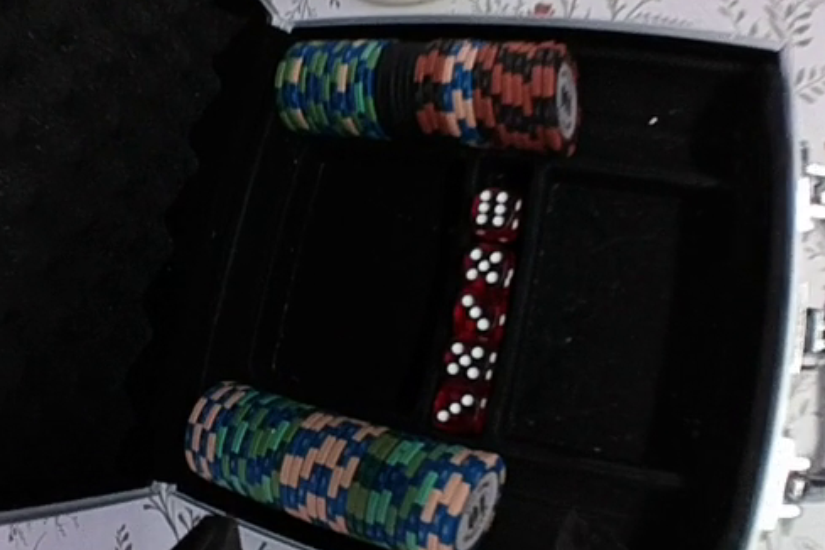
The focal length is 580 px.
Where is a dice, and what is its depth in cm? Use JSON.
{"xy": [496, 210], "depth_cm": 19.4}
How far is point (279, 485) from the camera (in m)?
0.173
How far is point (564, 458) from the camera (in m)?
0.169
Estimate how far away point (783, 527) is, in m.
0.154
